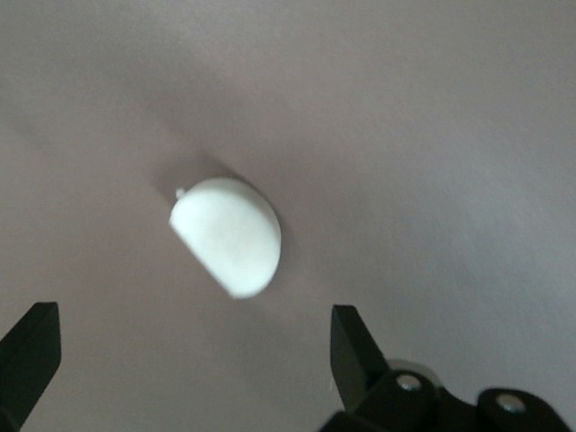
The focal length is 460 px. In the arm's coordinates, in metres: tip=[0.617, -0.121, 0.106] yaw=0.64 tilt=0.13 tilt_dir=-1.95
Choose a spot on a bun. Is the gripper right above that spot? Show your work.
Bun: pixel (226, 237)
Where the gripper would land: (220, 254)
Gap right in the image ~ 0.003 m
Gap up in the image ~ 0.009 m
Image right, in the arm's axes = (cos(yaw), sin(yaw)) = (cos(0.64), sin(0.64)) = (0.802, 0.597)
Image up, in the arm's axes = (-sin(yaw), cos(yaw)) = (-0.597, 0.802)
Move = gap right * image right + gap up * image up = 0.003 * (0.802, 0.597) + 0.009 * (-0.597, 0.802) = (-0.003, 0.009) m
Goal = tip + move = (0.617, -0.121) + (-0.003, 0.009) = (0.614, -0.112) m
Distance to move = sqrt((-0.003)**2 + 0.009**2) = 0.009 m
Lined up (within 0.02 m)? 0.009 < 0.02, so yes
